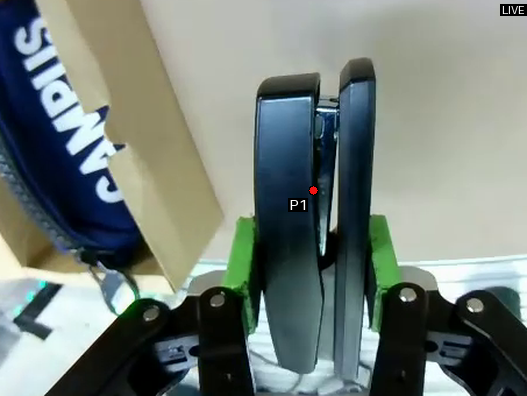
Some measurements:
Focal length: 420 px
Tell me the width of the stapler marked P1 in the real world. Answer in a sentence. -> For the stapler marked P1, the width is 33mm.
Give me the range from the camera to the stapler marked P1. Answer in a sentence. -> The estimated depth of the stapler marked P1 from the camera is 119mm.
